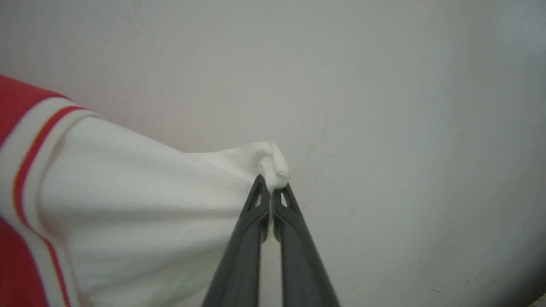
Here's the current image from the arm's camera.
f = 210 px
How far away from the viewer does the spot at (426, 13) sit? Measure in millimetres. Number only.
251
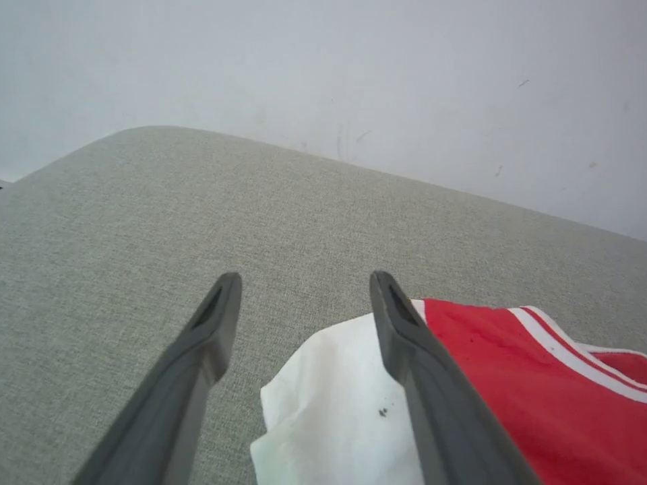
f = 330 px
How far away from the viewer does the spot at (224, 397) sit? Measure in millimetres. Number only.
167
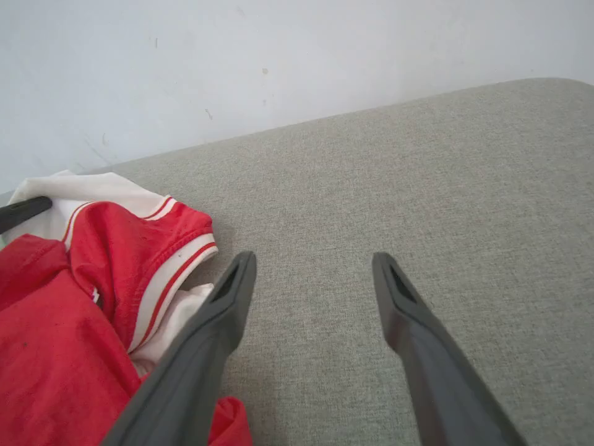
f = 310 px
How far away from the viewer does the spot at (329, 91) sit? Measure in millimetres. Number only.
524
